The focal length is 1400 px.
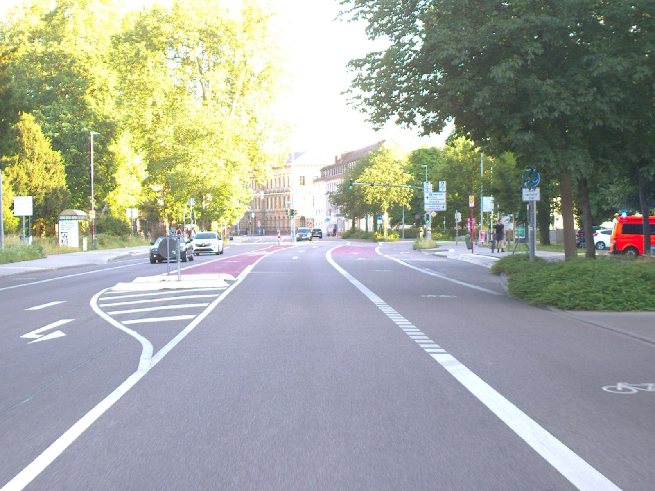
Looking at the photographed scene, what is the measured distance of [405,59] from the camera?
99.2 feet

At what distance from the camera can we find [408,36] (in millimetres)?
30115

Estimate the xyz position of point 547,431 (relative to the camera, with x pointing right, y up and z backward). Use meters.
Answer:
(1.65, -1.39, -10.57)

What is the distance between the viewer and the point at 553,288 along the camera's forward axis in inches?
1089

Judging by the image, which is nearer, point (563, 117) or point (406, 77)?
point (563, 117)

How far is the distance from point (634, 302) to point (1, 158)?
2682 centimetres

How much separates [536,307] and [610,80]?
5809 mm

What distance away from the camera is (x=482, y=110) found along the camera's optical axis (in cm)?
3357

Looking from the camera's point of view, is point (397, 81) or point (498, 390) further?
point (397, 81)

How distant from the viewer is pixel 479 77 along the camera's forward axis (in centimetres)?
2934

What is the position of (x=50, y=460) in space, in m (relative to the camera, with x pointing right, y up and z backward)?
(-1.78, -1.38, -9.03)

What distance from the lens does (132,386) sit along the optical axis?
13153 millimetres

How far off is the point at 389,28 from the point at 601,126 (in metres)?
5.97

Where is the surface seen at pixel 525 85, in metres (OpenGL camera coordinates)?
(4.23, 3.40, -30.09)

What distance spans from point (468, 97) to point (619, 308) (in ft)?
29.1

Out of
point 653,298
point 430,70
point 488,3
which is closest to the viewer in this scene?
point 653,298

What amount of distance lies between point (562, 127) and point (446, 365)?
15244 millimetres

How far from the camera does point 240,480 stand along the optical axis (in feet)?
27.3

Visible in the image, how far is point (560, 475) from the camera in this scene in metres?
8.66

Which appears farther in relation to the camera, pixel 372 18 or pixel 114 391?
pixel 372 18

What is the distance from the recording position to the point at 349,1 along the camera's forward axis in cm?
3271

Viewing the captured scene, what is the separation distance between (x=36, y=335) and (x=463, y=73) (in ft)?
47.6

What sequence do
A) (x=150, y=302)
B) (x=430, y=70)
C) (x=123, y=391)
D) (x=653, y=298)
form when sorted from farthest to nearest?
(x=430, y=70)
(x=150, y=302)
(x=653, y=298)
(x=123, y=391)
